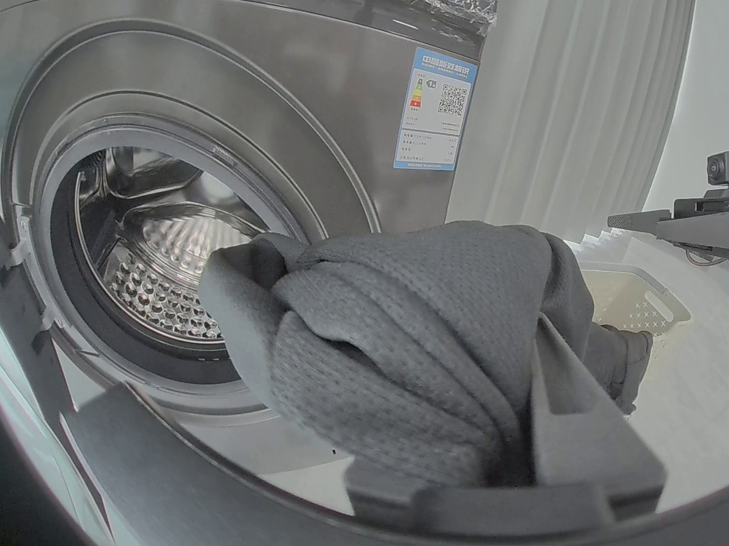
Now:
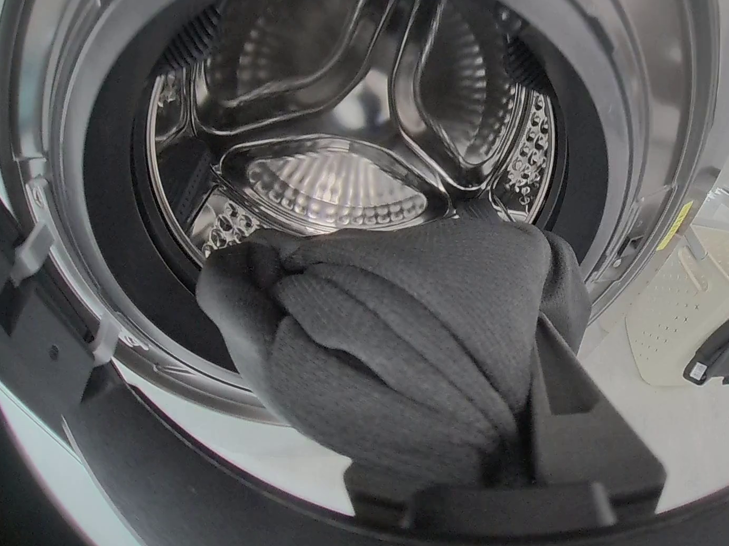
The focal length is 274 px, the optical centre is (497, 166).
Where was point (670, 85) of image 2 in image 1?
[305, 173]
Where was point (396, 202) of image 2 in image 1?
hidden
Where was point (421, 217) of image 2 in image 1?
hidden
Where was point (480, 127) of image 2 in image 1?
hidden
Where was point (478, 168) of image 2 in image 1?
hidden
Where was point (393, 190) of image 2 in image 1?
hidden
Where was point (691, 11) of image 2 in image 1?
[298, 126]
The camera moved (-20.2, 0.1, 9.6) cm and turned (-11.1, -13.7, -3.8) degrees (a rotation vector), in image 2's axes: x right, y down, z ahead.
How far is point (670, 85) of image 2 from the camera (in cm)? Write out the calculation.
In image 1: (305, 173)
Lens distortion: too large to triangulate
Depth ≈ 13.2 cm
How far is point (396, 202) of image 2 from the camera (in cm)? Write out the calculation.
In image 1: hidden, so can't triangulate
Depth ≈ 45.7 cm
